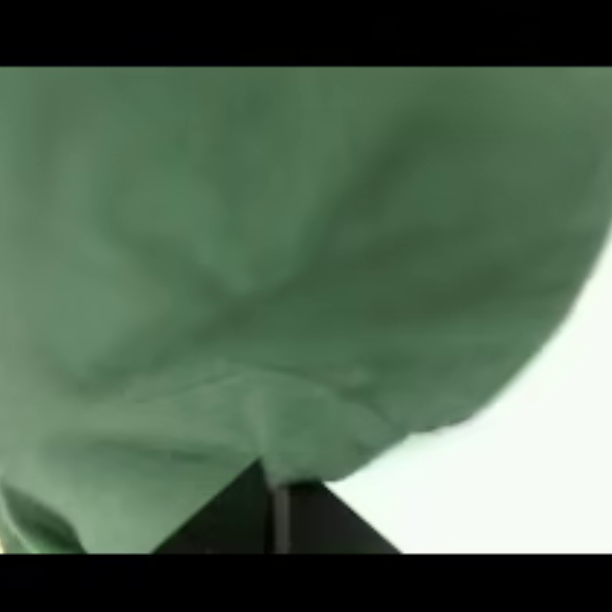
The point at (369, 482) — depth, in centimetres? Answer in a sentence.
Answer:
The camera sees the point at (369, 482) at a depth of 23.0 cm.
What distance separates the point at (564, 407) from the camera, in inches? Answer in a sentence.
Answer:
The point at (564, 407) has a depth from the camera of 7.7 in.
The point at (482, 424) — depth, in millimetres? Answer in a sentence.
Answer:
The point at (482, 424) is at a depth of 207 mm.
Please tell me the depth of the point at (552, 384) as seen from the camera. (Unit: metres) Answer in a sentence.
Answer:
From the lens, the point at (552, 384) is about 0.195 m away.
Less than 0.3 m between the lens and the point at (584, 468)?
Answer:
Yes
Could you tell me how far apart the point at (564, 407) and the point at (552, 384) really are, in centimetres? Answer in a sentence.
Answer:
The point at (564, 407) and the point at (552, 384) sit about 0.8 cm from each other.
